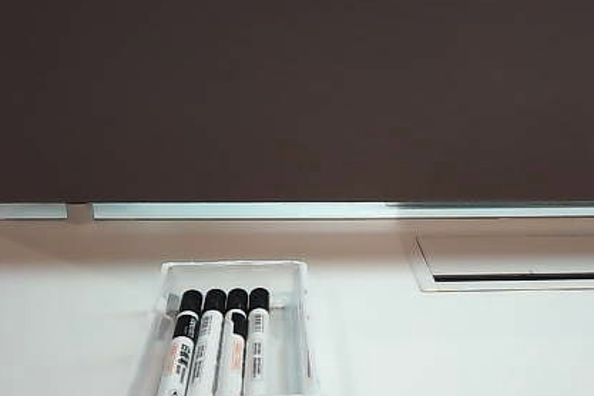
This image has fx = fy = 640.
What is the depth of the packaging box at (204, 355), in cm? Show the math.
Actual span ≈ 11.3 cm
Endpoints: (141, 355), (311, 355)
Span in the image = 311 − 141 = 170 px
Distance from the camera = focal length × actual span ÷ span in the image = 640 × 11.3 ÷ 170 = 42.5 cm
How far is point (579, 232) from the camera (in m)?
0.63
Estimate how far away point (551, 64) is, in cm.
56.7
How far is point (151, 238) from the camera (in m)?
0.59
